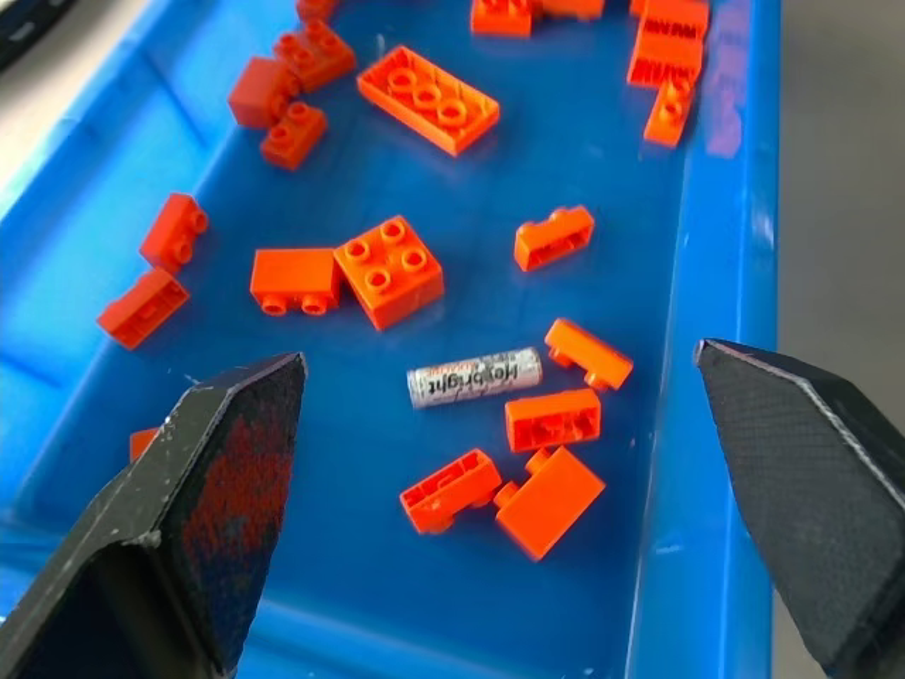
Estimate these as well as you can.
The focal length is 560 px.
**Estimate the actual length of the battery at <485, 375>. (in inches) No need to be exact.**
It's about 2 inches long.

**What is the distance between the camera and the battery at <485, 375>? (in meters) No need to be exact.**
It's roughly 0.19 meters from the lens.

